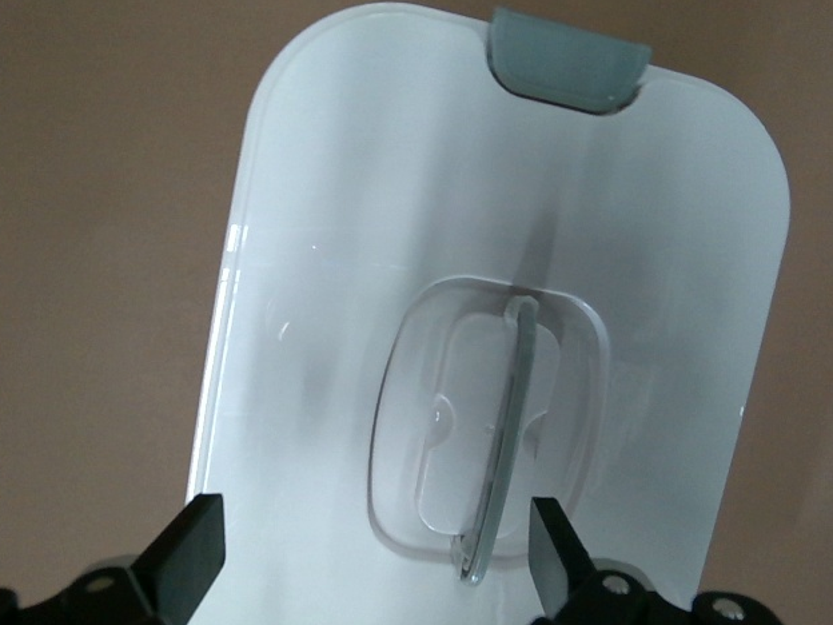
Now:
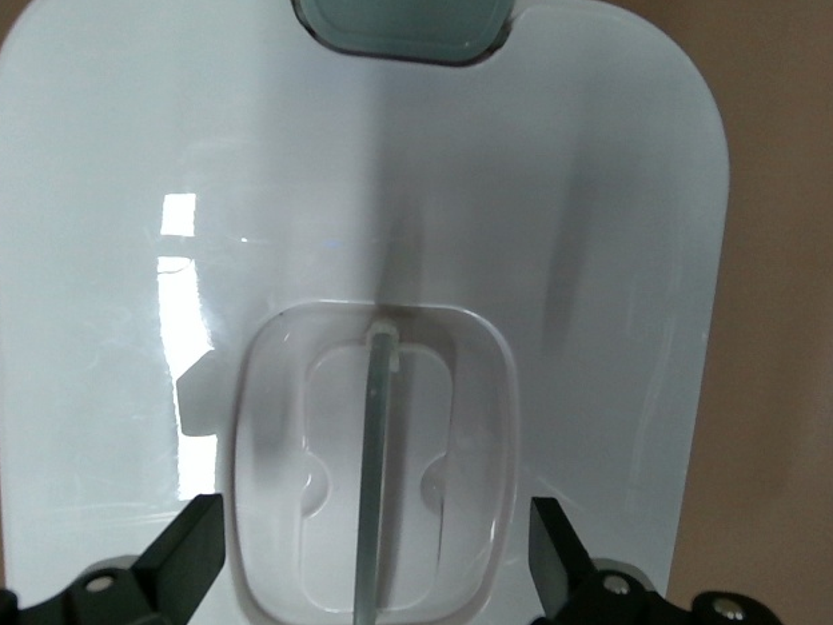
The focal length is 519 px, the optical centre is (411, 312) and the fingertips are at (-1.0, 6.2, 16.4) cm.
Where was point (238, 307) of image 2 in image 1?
[408, 275]
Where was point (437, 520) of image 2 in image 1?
[532, 468]
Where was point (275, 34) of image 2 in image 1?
[470, 76]
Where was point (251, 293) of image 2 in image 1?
[420, 265]
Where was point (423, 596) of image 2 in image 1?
[512, 529]
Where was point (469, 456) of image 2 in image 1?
[562, 418]
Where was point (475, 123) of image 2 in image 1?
[604, 159]
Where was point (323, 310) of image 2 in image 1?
[471, 284]
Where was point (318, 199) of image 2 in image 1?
[481, 200]
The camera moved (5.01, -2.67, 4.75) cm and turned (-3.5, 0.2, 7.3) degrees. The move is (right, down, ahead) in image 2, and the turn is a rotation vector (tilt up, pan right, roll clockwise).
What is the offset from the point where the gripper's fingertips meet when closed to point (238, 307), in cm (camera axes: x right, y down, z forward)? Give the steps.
Match in image 1: (408, 275)
Lens distortion: small
Corrected for the turn = (408, 275) rotated by (3.5, -0.2, -7.3) degrees = (399, 244)
Parallax in x = 399 - 238 = 161 px
Pixels from centre = 399 - 411 = -12 px
Depth = (focal length * move right - pixels from centre * move ahead) / parallax = (519 * 5.01 - (-12) * 4.75) / 161 = (2600.19 - (-57)) / 161 = 2657.19 / 161 = 16.5 cm
Right of the camera = (x - centre x) * depth / focal length = (238 - 411) * 16.5 / 519 = -5.5 cm
Down from the camera = (y - centre y) * depth / focal length = (307 - 312) * 16.5 / 519 = -0.2 cm
Offset = (right, down, depth) - fingertips = (-5.5, -0.2, 16.5) - (-1.0, 6.2, 16.4) = (-4.5, -6.4, 0.1) cm
Is that point where the fingertips would close? no
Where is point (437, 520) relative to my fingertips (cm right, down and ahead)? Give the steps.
Match in image 1: (532, 468)
Lens distortion: small
Corrected for the turn = (532, 468) rotated by (3.5, -0.2, -7.3) degrees = (545, 418)
Parallax in x = 545 - 437 = 108 px
Pixels from centre = 545 - 411 = 134 px
Depth = (focal length * move right - pixels from centre * move ahead) / parallax = (519 * 5.01 - 134 * 4.75) / 108 = (2600.19 - 636.5) / 108 = 1963.69 / 108 = 18.2 cm
Right of the camera = (x - centre x) * depth / focal length = (437 - 411) * 18.2 / 519 = 0.9 cm
Down from the camera = (y - centre y) * depth / focal length = (520 - 312) * 18.2 / 519 = 7.3 cm
Offset = (right, down, depth) - fingertips = (0.9, 7.3, 18.2) - (-1.0, 6.2, 16.4) = (1.9, 1.1, 1.8) cm
Is that point where the fingertips would close? no
